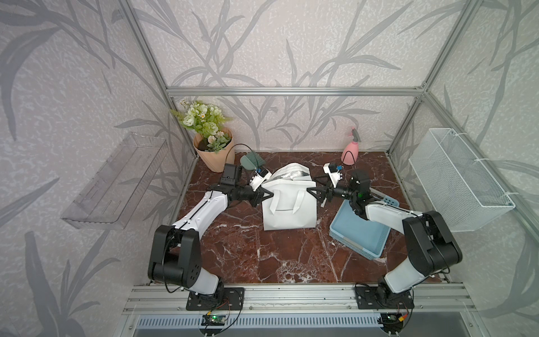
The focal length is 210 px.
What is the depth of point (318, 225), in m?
0.942
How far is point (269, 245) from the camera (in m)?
0.882
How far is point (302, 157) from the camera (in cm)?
120.9
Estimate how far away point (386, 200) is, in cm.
94.6
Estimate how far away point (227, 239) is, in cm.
89.4
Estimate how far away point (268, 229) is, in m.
0.920
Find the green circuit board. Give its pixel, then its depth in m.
(207, 320), 0.714 m
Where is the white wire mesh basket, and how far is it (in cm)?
(457, 185), 64.9 cm
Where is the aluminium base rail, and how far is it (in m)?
(270, 308), 0.741 m
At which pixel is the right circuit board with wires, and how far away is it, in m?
(394, 321), 0.726 m
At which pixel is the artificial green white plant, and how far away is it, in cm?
(213, 139), 101.2 cm
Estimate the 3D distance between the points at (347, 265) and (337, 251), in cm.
6.3
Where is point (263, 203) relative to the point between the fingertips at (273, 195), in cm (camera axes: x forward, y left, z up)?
-0.6, 4.2, -3.3
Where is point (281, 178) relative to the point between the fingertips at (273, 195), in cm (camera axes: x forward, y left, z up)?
0.1, -3.2, 6.7
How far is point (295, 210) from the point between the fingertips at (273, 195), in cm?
10.6
